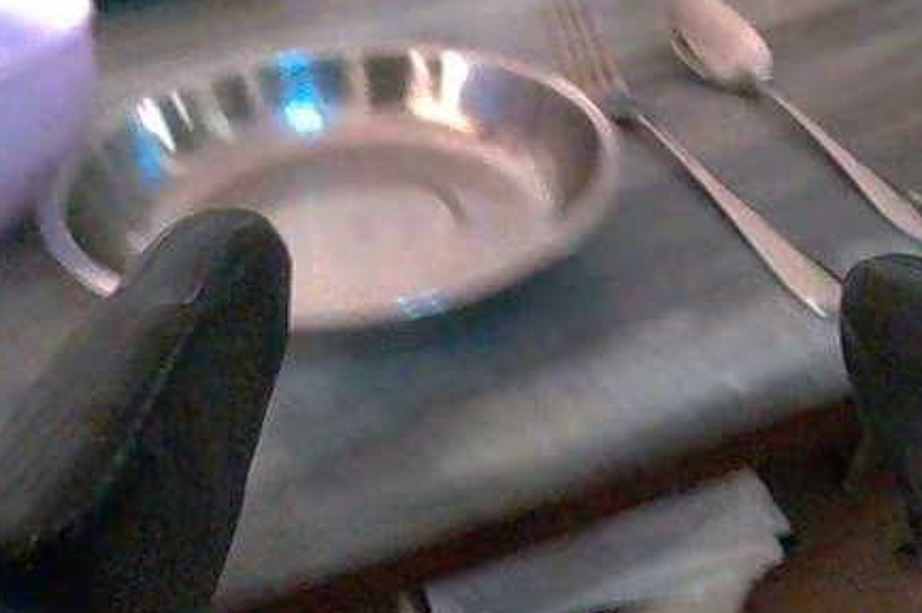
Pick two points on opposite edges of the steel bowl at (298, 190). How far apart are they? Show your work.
True size ≈ 15.6 cm
Opposite edges: (44, 205), (616, 173)
Size in pixels = √((616 - 44)² + (205 - 173)²) = 573 px
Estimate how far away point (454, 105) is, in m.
0.305
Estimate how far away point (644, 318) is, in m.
0.231
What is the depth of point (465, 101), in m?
0.305
